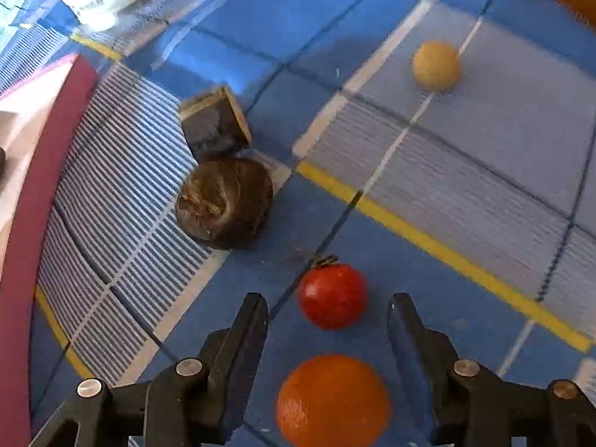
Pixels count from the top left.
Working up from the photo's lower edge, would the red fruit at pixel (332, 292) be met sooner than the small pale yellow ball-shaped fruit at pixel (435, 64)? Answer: yes
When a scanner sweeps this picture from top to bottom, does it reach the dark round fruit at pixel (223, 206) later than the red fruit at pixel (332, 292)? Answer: no
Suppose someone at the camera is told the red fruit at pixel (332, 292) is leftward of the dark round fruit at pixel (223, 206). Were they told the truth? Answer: no
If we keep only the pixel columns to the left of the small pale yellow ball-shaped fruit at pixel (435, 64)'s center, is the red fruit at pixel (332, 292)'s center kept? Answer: yes
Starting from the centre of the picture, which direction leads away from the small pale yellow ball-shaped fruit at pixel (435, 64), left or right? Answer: left
